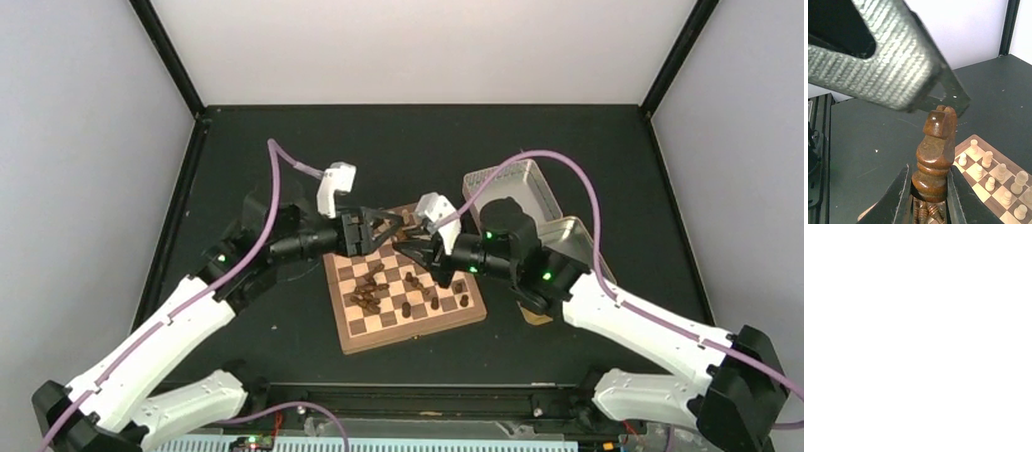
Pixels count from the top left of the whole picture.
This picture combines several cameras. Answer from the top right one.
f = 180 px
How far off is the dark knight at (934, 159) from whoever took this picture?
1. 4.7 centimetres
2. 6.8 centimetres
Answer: 2
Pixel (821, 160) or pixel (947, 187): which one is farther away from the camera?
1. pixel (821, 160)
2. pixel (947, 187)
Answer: 1
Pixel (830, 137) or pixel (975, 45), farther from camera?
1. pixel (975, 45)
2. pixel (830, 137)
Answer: 1
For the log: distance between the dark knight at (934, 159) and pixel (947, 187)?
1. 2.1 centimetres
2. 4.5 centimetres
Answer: 1
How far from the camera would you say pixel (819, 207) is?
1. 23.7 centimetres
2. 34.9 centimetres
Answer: 2
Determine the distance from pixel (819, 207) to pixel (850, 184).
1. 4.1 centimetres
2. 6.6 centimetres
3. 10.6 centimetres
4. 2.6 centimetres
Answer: 2
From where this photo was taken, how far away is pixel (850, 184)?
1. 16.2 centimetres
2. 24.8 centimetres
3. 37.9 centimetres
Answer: 3
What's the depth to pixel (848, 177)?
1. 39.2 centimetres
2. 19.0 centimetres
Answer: 1
